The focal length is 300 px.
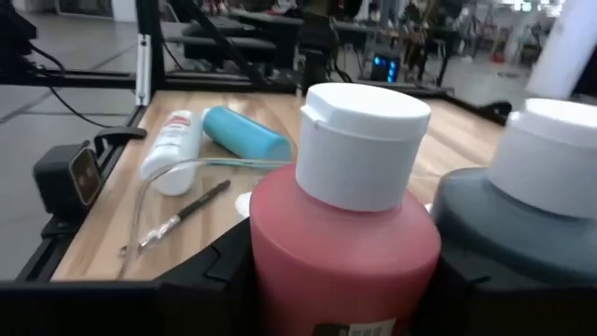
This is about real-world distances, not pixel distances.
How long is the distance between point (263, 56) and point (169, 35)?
0.305 meters

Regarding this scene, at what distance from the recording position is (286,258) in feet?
0.204

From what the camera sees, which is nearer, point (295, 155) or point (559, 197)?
point (559, 197)

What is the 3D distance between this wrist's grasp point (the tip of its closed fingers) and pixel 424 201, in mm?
277

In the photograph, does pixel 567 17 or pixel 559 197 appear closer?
pixel 559 197

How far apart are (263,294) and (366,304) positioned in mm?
26

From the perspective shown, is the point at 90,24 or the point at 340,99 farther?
the point at 90,24

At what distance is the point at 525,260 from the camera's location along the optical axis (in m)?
0.071

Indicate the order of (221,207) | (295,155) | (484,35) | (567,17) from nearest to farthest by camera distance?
(221,207)
(295,155)
(567,17)
(484,35)

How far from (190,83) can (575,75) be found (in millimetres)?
6670

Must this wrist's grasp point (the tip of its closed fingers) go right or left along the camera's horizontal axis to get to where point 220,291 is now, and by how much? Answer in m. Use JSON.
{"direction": "left", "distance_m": 0.025}

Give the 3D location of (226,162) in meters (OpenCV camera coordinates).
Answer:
(-0.090, -0.009, 0.377)

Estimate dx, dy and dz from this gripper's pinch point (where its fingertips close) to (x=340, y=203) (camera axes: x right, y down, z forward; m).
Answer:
(-0.002, -0.011, -0.044)

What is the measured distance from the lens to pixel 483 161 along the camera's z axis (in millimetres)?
474

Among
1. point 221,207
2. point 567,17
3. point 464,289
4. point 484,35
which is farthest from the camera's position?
point 484,35

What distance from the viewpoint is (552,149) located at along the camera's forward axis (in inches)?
2.88

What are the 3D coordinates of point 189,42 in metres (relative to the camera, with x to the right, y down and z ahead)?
(-0.335, -0.392, 0.928)

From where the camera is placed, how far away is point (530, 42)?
536.3 centimetres

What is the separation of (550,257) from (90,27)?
22.324ft

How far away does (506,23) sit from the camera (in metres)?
5.458

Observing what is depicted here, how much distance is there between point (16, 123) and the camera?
7.786 ft

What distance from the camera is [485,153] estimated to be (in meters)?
0.507

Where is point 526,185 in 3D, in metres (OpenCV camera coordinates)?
(0.059, 0.004, 0.078)

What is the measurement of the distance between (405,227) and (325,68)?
0.684 m

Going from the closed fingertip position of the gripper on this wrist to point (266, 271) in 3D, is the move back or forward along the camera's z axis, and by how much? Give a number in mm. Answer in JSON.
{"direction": "back", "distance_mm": 41}

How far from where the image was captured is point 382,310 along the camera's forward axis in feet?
0.210
